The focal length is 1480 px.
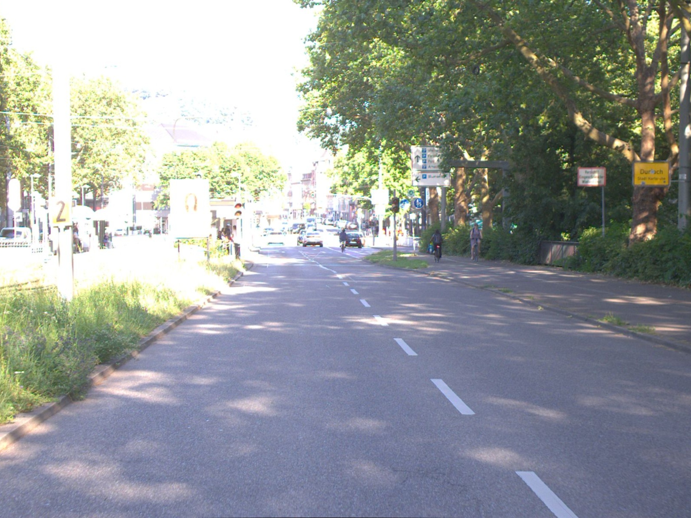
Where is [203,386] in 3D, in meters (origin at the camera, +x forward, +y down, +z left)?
(14.51, 1.24, 1.40)

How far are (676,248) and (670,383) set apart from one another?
24044 mm

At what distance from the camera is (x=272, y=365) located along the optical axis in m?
16.7

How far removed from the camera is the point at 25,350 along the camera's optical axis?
40.8 feet

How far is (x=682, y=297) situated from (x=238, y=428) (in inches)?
843

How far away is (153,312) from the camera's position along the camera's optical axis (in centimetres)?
2095

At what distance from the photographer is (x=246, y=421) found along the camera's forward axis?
38.6ft

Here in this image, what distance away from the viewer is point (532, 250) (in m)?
63.0

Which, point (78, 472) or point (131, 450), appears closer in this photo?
point (78, 472)

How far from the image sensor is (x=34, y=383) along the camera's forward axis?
12.3 meters

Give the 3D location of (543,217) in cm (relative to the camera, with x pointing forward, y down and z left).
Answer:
(5877, -163, -783)

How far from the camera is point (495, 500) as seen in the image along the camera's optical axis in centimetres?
848

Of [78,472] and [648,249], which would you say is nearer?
[78,472]

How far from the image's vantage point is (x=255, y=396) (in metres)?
13.7

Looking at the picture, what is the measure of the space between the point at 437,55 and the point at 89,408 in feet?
128

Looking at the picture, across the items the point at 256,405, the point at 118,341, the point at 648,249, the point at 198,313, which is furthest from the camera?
the point at 648,249

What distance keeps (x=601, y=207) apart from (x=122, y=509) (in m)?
49.8

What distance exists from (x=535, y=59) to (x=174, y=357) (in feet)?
110

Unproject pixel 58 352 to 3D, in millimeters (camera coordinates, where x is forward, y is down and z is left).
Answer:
(13768, 865, 2681)

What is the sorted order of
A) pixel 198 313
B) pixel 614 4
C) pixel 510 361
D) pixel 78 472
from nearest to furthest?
pixel 78 472 → pixel 510 361 → pixel 198 313 → pixel 614 4

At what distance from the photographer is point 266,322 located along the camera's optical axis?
24337 millimetres

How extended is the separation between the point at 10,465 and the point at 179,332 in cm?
1245

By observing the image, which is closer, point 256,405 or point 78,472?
point 78,472
